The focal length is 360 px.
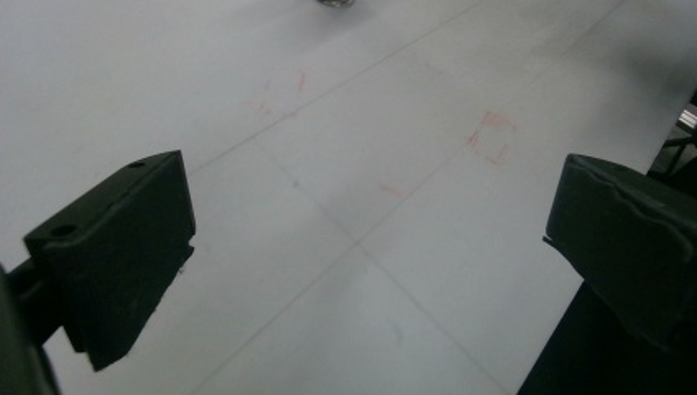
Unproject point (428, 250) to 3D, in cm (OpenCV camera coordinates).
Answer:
(4.5, 3.0, 20.3)

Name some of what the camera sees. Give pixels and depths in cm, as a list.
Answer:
- tabletop (346, 165): 22.1 cm

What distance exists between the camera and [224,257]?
0.180 m

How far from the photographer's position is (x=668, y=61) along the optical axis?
353 millimetres

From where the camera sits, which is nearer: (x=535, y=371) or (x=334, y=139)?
(x=535, y=371)

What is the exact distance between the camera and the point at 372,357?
169 millimetres

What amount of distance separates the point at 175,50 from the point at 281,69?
0.074 metres

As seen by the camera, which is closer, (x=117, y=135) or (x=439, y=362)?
(x=439, y=362)

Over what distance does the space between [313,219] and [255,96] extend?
0.097 m

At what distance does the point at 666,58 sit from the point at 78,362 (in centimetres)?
52.2

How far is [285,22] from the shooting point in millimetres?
278

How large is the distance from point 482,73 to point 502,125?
55 millimetres

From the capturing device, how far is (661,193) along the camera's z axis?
0.206ft

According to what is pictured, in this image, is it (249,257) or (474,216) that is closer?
(249,257)

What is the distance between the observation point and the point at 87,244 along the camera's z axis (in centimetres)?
5.5

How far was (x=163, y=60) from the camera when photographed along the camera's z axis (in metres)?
0.238

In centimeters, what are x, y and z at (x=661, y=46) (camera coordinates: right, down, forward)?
(32.1, -15.5, 36.4)

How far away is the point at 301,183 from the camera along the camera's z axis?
21.0cm
